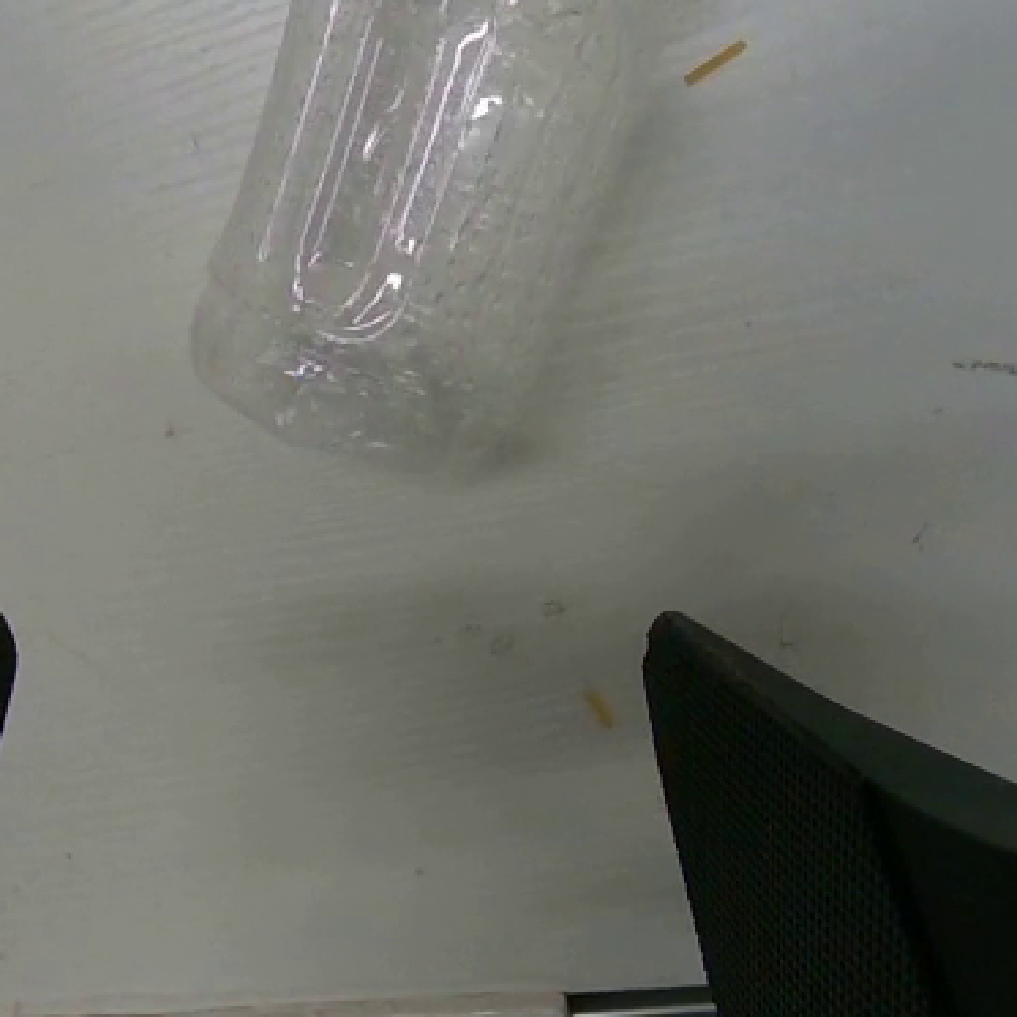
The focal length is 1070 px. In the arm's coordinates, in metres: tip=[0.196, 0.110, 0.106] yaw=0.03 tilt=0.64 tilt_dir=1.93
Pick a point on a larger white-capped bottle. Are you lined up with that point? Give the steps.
Larger white-capped bottle: pixel (464, 72)
Going straight down, the gripper lands at: (444, 472)
Offset right in the image ≈ 0.002 m
Offset up in the image ≈ 0.083 m
Image right, in the arm's axes = (cos(yaw), sin(yaw)) = (cos(0.03), sin(0.03)) = (1.000, 0.030)
Image up, in the arm's axes = (-sin(yaw), cos(yaw)) = (-0.030, 1.000)
Move = offset right * image right + offset up * image up = 0.002 * (1.000, 0.030) + 0.083 * (-0.030, 1.000) = (0.000, 0.083) m
Target = tip + move = (0.196, 0.110) + (0.000, 0.083) = (0.196, 0.193) m
Distance to move = sqrt(0.000^2 + 0.083^2) = 0.083 m
Lined up (within 0.02 m)? 0.083 >= 0.02, so no
